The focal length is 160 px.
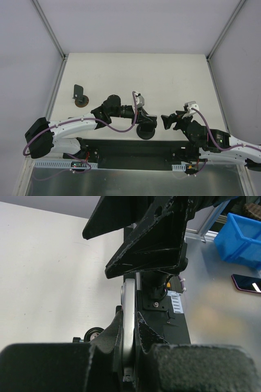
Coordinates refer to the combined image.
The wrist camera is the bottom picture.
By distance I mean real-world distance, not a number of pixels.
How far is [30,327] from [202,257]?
1.929ft

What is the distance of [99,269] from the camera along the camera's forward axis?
453 mm

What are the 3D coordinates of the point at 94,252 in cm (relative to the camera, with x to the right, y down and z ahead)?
(-11.2, -13.5, 48.6)

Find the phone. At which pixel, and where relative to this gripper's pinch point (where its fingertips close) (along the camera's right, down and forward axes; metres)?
(129, 319), offset (0.000, -0.001, -0.036)

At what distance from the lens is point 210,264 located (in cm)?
58.8

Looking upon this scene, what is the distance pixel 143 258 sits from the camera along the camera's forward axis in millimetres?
168

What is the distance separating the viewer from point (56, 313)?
0.358 meters

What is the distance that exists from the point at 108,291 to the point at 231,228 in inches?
20.07

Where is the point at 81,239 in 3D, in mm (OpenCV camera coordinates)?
(-157, -181, 503)

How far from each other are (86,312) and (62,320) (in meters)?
0.054

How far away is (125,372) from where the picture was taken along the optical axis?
102mm

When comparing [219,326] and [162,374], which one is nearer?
[162,374]

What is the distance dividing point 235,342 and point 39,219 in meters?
0.687

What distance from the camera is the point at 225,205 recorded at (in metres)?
0.583

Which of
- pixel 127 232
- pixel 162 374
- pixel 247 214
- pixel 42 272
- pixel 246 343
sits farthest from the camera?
pixel 247 214

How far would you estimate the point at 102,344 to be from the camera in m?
0.076

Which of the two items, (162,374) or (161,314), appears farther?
(161,314)

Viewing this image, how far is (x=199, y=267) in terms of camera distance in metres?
0.564
